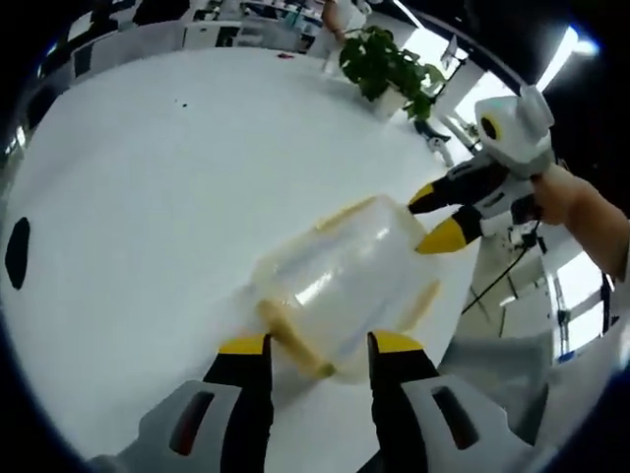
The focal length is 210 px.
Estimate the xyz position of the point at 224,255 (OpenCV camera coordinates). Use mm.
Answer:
(-93, 18, 189)

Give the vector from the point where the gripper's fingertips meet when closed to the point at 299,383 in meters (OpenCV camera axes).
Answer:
(-0.016, 0.083, 0.032)

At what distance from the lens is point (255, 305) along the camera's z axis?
17.8 centimetres

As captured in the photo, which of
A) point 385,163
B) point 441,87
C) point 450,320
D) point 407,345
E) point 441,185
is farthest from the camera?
point 441,87

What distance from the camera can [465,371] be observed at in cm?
20.6

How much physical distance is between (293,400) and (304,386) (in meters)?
0.017

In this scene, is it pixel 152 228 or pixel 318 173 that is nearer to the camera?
pixel 152 228

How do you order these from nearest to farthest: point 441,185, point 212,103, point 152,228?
point 152,228 → point 441,185 → point 212,103

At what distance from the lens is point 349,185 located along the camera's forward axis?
0.321 metres

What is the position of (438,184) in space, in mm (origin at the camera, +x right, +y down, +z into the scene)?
(137, -61, 210)

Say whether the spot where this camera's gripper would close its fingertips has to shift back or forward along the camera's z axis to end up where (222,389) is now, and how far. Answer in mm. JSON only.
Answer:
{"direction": "back", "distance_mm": 72}

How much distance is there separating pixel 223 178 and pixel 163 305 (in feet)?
0.533

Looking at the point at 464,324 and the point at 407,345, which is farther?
the point at 464,324

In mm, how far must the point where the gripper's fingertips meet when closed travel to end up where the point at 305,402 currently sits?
104

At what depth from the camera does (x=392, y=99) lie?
50.9cm

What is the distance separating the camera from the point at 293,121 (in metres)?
0.358

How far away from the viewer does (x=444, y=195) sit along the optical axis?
206 mm

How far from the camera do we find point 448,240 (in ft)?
0.527

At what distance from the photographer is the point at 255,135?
0.295 m

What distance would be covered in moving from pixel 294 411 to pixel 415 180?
483mm

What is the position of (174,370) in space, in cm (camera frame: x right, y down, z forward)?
(-12.2, 11.2, 11.7)

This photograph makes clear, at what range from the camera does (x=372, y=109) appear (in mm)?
568

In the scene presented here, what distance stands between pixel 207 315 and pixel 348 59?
27.87 inches

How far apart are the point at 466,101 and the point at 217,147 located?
5.403m

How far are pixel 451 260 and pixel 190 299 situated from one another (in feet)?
1.364

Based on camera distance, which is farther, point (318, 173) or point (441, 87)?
point (441, 87)

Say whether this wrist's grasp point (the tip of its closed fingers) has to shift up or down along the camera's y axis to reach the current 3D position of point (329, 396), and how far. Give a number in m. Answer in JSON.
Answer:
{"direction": "down", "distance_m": 0.102}
